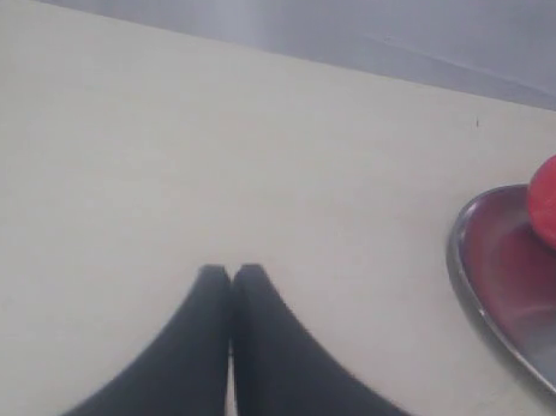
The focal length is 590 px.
Please report the distance between the lens and the spot at [550, 383]. Answer in mm. No need to be exact. Just the number.
343
Tell me the distance from the viewpoint to the plate. Answer in mm. No need to be exact. Just the number.
404
